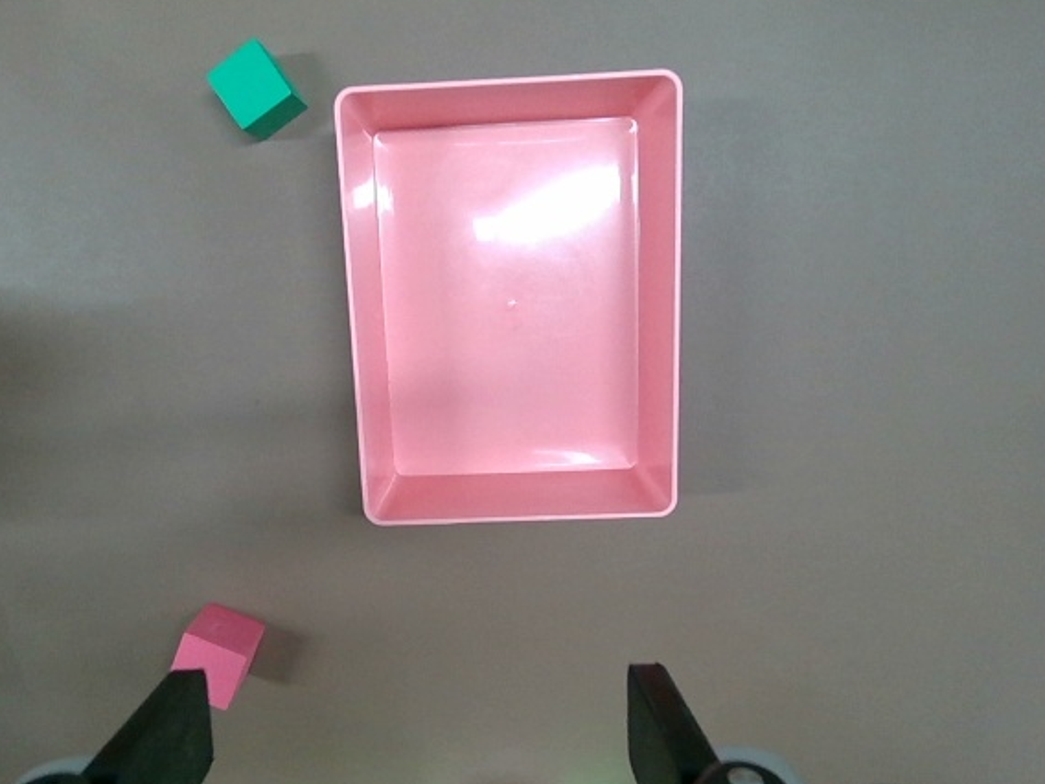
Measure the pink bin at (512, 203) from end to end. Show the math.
True span ≈ 32.7 cm
Endpoints: (507, 80), (532, 518)
Span in the image = √((532 - 507)² + (518 - 80)²) = 439 px
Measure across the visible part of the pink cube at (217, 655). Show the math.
True span ≈ 6.6 cm
Endpoints: (181, 640), (248, 669)
Span in the image = √((248 - 181)² + (669 - 640)²) = 73 px
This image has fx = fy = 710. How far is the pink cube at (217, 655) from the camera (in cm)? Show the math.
Depth = focal length × true span / span in the image = 710 × 6.6 / 73 = 64.2 cm
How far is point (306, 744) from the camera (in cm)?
71.8
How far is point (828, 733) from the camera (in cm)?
69.3
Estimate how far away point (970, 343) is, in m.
0.61
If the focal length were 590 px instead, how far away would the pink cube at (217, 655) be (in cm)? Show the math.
Depth = focal length × true span / span in the image = 590 × 6.6 / 73 = 53.3 cm
